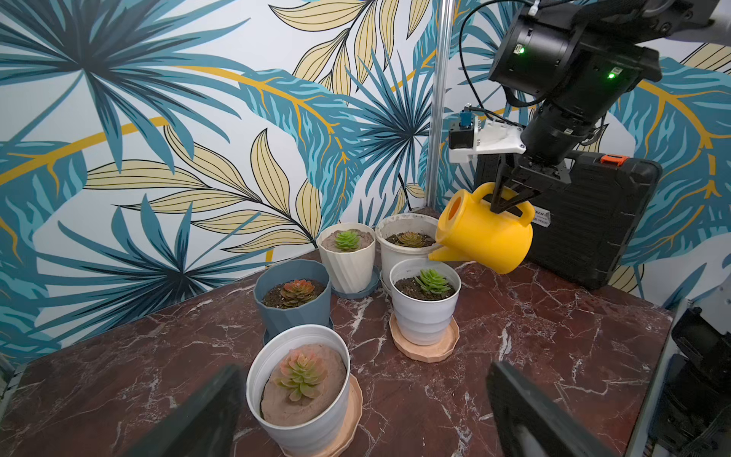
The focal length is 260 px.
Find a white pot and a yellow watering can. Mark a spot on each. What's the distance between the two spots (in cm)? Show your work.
White pot: pixel (425, 317), depth ≈ 43.8 cm
Yellow watering can: pixel (486, 241), depth ≈ 39.5 cm
Difference across the image ≈ 15.0 cm
Depth difference = 43.8 − 39.5 = 4.3 cm
Total distance = √(difference across the image² + depth difference²) = √(15.0² + 4.3²) = 15.6 cm
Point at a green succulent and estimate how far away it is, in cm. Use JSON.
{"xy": [434, 282], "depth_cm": 48.2}
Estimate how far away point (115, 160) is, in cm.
48.9
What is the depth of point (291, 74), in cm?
63.2
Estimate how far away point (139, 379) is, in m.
0.449
